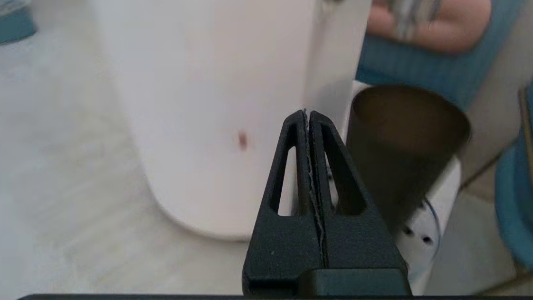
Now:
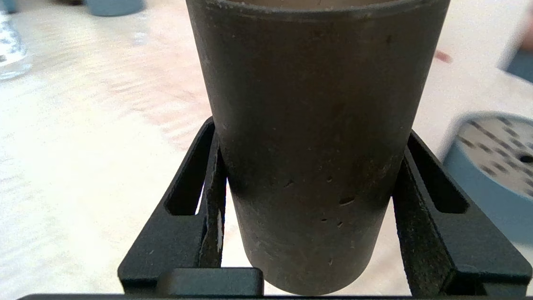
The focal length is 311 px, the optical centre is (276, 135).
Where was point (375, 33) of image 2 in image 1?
on the gripper
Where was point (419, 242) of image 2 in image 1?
on the gripper
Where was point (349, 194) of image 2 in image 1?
on the gripper
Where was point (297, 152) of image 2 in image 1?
moved
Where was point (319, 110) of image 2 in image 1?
moved
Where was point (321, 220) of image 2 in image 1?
moved
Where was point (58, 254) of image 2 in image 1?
out of view
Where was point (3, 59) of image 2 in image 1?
out of view
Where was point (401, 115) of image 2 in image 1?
on the gripper
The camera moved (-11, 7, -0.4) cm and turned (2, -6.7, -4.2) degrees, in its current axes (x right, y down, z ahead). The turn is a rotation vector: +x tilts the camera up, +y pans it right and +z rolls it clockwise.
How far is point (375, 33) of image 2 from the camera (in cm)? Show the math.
Same point in image 1: it moves with the camera, so can't triangulate
Depth ≈ 6.7 cm
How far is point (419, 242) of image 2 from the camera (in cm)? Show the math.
Same point in image 1: it moves with the camera, so can't triangulate
Depth ≈ 9.7 cm
